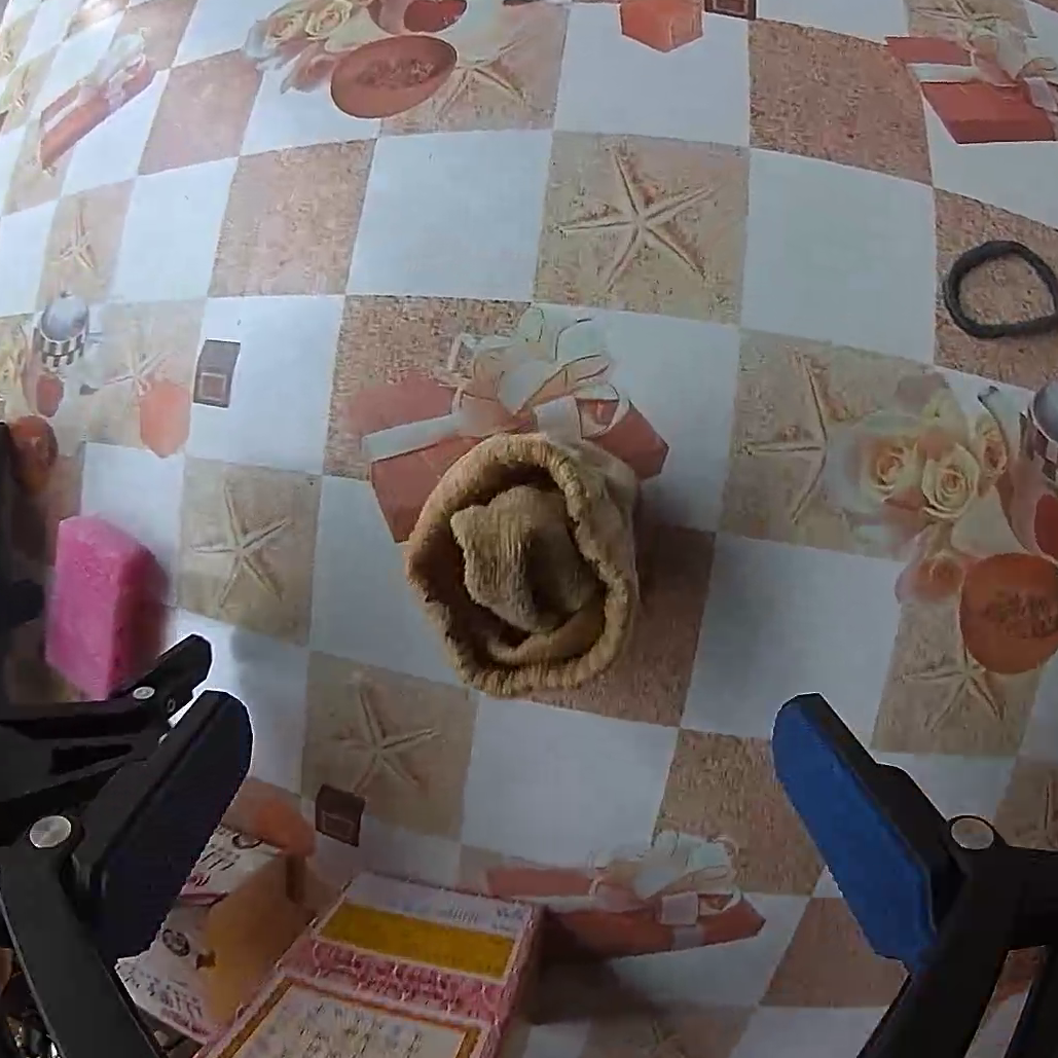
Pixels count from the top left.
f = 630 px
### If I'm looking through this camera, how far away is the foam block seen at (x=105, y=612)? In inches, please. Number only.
8.6

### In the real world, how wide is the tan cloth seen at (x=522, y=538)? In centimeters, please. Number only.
4.8

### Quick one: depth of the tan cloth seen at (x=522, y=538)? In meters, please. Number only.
0.118

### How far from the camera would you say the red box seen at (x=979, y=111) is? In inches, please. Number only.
5.8

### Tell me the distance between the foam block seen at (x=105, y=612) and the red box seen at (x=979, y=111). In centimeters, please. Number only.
39.3

